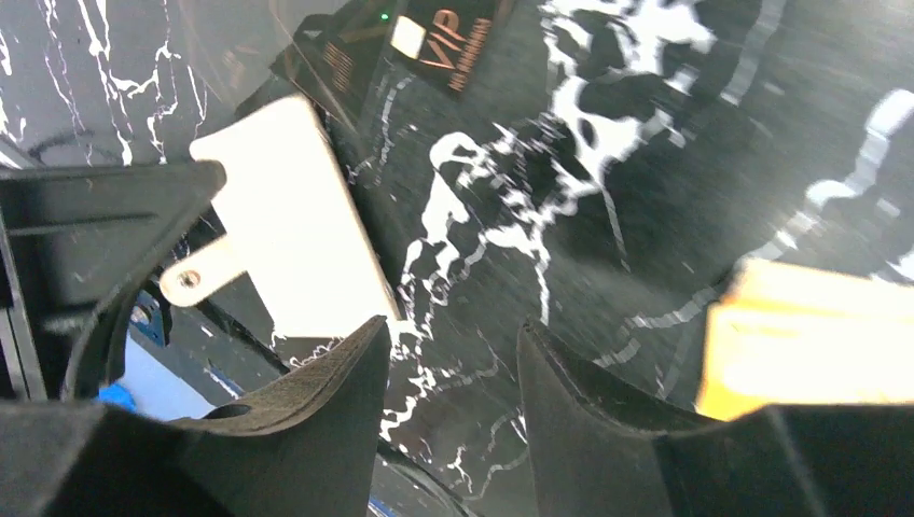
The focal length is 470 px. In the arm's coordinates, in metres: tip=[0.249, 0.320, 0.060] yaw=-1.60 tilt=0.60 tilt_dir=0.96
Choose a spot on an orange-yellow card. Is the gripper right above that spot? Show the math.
Orange-yellow card: pixel (808, 345)
Spot straight below the gripper: (510, 256)
Gap right in the picture ≈ 0.099 m
Gap up in the picture ≈ 0.003 m
Picture right, in the arm's axes = (cos(yaw), sin(yaw)) = (cos(-1.60), sin(-1.60)) = (-0.029, -1.000)
Picture up, in the arm's axes = (-sin(yaw), cos(yaw)) = (1.000, -0.029)
Move = gap right * picture right + gap up * picture up = 0.099 * (-0.029, -1.000) + 0.003 * (1.000, -0.029) = (0.000, -0.099) m
New position = tip + move = (0.249, 0.320) + (0.000, -0.099) = (0.249, 0.221) m
Length of the move = sqrt(0.000^2 + (-0.099)^2) = 0.099 m
Lined up (within 0.02 m)? 0.099 >= 0.02, so no
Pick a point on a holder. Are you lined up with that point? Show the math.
Holder: pixel (291, 226)
Spot straight below the gripper: (510, 256)
Gap right in the picture ≈ -0.102 m
Gap up in the picture ≈ -0.006 m, after correcting for the viewing angle (in raw pixels, the point is above the landing spot)
Picture right, in the arm's axes = (cos(yaw), sin(yaw)) = (cos(-1.60), sin(-1.60)) = (-0.029, -1.000)
Picture up, in the arm's axes = (-sin(yaw), cos(yaw)) = (1.000, -0.029)
Move = gap right * picture right + gap up * picture up = -0.102 * (-0.029, -1.000) + (-0.006) * (1.000, -0.029) = (-0.003, 0.102) m
New position = tip + move = (0.249, 0.320) + (-0.003, 0.102) = (0.246, 0.422) m
Length of the move = sqrt((-0.003)^2 + 0.102^2) = 0.102 m
Lined up (within 0.02 m)? 0.102 >= 0.02, so no
